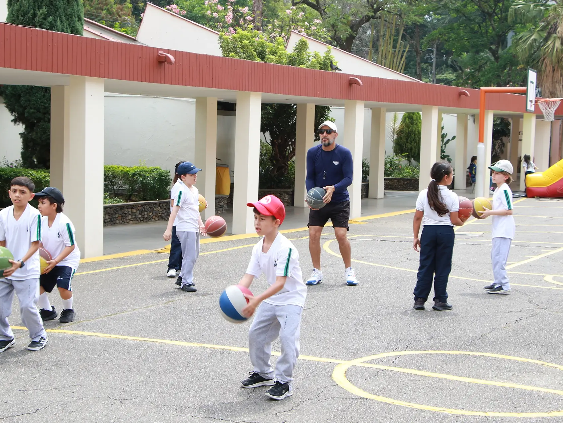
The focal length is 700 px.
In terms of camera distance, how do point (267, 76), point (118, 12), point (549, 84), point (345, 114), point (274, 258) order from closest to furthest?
point (274, 258)
point (267, 76)
point (345, 114)
point (549, 84)
point (118, 12)

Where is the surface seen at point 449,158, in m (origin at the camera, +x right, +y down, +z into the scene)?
(7.89, -2.49, 33.06)

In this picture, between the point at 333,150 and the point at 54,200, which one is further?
the point at 333,150

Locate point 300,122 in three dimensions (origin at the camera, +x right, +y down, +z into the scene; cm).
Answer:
(57, -261, 2063)

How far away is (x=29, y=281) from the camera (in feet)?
20.2

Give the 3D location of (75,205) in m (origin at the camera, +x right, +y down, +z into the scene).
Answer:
(-3.42, -0.10, 11.59)

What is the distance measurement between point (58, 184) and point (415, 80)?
16.2 m

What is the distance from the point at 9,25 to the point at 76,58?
1308 millimetres

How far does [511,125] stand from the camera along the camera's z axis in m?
35.9

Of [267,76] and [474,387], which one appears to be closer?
[474,387]

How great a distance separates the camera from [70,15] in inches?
629

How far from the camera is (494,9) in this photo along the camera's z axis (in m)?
44.1

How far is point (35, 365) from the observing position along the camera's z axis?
5798 mm

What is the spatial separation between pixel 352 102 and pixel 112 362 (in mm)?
12905

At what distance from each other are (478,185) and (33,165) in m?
12.4

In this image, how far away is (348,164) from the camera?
914 cm

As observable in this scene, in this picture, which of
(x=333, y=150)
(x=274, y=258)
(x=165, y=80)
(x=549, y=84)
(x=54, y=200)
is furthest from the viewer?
(x=549, y=84)

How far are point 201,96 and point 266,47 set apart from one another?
632 centimetres

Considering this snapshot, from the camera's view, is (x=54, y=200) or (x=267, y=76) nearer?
(x=54, y=200)

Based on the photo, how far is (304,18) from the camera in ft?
117

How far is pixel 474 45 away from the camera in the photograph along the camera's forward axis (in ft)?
150

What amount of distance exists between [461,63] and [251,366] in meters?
43.6

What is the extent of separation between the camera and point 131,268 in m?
10.6
